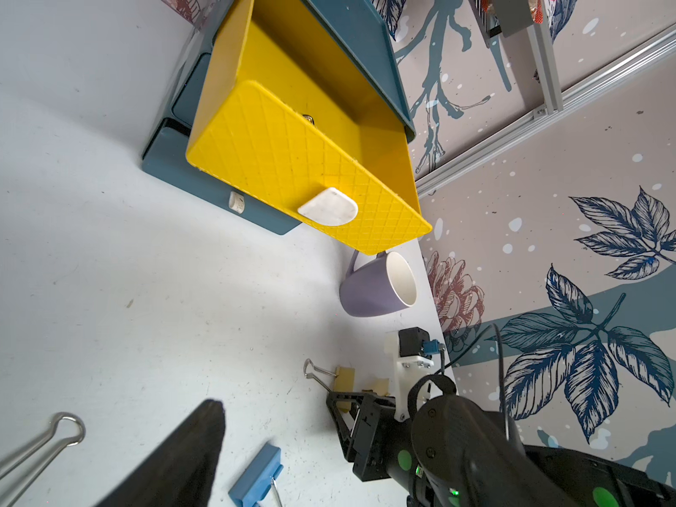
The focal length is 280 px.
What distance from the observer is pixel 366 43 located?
26.7cm

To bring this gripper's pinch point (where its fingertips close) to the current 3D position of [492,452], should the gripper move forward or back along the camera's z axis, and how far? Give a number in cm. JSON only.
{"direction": "back", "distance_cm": 2.5}

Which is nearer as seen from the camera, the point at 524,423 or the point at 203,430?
the point at 203,430

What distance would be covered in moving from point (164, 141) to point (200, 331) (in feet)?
0.575

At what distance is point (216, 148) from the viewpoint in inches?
6.21

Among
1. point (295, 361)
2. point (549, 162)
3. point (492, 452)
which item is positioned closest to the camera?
point (492, 452)

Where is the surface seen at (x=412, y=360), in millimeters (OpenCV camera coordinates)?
(80, 107, 310)

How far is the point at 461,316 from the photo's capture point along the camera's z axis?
2.569 feet

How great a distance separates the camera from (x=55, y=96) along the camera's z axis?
10.26 inches

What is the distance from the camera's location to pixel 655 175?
577 millimetres

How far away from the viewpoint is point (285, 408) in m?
0.327

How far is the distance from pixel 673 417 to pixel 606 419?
9.3 centimetres

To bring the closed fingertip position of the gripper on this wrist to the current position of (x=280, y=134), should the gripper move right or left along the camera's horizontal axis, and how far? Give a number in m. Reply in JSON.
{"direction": "left", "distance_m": 0.030}

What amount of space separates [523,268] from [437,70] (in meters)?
0.487

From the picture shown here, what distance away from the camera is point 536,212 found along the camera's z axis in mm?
706

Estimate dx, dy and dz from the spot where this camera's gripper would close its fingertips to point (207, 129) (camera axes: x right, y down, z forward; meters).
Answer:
(-0.067, -0.109, 0.051)

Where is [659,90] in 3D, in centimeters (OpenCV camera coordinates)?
(67.7, -32.2, 59.5)

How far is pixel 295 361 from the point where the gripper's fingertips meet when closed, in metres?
0.280

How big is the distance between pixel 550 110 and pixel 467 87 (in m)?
0.212

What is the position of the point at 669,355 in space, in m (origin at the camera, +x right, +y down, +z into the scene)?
(0.602, 0.173, 0.525)

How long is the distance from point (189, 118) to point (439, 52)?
575mm

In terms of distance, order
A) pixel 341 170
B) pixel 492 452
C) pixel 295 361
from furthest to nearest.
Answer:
1. pixel 295 361
2. pixel 341 170
3. pixel 492 452

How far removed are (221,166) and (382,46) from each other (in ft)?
0.850

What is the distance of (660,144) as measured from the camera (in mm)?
581

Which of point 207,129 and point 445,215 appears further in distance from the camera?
point 445,215

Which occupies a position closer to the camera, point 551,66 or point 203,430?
point 203,430

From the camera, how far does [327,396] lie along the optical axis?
37.3 cm
